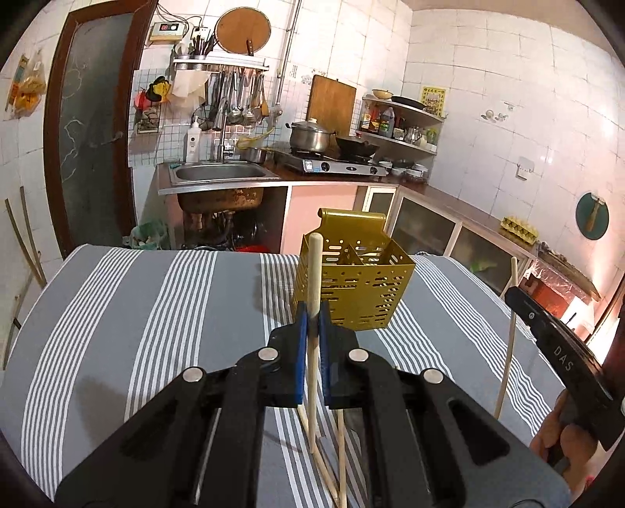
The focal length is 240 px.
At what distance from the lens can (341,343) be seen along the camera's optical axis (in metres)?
0.082

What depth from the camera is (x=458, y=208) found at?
4.774ft

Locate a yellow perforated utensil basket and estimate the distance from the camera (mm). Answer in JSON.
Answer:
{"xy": [363, 281], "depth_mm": 310}

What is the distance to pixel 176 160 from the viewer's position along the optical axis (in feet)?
4.013

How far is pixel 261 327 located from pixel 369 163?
1582mm

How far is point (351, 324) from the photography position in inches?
13.95

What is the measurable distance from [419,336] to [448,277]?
0.257m

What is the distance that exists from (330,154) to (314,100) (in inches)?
18.09

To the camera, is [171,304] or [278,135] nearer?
[171,304]

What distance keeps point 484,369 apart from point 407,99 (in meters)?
2.061

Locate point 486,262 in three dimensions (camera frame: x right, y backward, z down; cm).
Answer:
(111.8, -125.2, 8.8)

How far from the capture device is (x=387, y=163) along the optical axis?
2.050 metres

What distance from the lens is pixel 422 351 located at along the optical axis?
334mm

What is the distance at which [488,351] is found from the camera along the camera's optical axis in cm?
32.7

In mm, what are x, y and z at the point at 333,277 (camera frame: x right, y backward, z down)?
(26, -294, 34)

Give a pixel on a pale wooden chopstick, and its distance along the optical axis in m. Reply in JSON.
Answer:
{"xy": [313, 274], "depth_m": 0.119}

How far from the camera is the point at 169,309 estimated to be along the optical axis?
317mm

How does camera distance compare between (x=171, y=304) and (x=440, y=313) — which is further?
(x=440, y=313)

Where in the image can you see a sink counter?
(219, 176)
